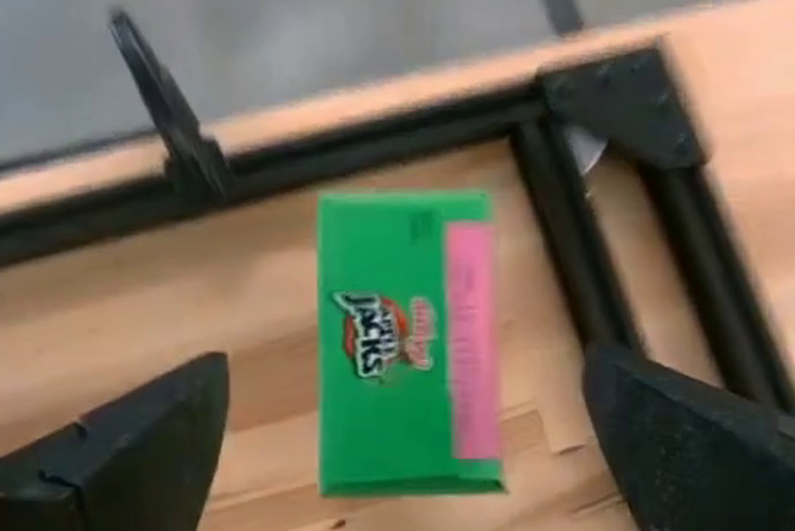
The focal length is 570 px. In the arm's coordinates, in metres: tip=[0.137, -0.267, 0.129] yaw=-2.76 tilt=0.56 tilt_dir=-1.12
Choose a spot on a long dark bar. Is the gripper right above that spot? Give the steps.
Long dark bar: at (735, 327)
Where the gripper would land: (404, 369)
Gap right in the image ≈ 0.142 m
Gap up in the image ≈ 0.022 m
Image right, in the arm's axes = (cos(yaw), sin(yaw)) = (cos(-2.76), sin(-2.76)) = (-0.928, -0.372)
Image up, in the arm's axes = (-sin(yaw), cos(yaw)) = (0.372, -0.928)
Move = gap right * image right + gap up * image up = 0.142 * (-0.928, -0.372) + 0.022 * (0.372, -0.928) = (-0.124, -0.073) m
Target = tip + move = (0.137, -0.267) + (-0.124, -0.073) = (0.013, -0.340) m
Length of the move = sqrt((-0.124)^2 + (-0.073)^2) = 0.144 m
Lined up (within 0.02 m)? 0.144 >= 0.02, so no
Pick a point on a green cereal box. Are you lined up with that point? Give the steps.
Green cereal box: at (406, 242)
Where the gripper would land: (404, 369)
Gap right in the image ≈ 0.001 m
Gap up in the image ≈ 0.029 m
Image right, in the arm's axes = (cos(yaw), sin(yaw)) = (cos(-2.76), sin(-2.76)) = (-0.928, -0.372)
Image up, in the arm's axes = (-sin(yaw), cos(yaw)) = (0.372, -0.928)
Move = gap right * image right + gap up * image up = 0.001 * (-0.928, -0.372) + 0.029 * (0.372, -0.928) = (0.010, -0.027) m
Target = tip + move = (0.137, -0.267) + (0.010, -0.027) = (0.147, -0.294) m
Length of the move = sqrt(0.010^2 + (-0.027)^2) = 0.029 m
Lined up (within 0.02 m)? 0.029 >= 0.02, so no
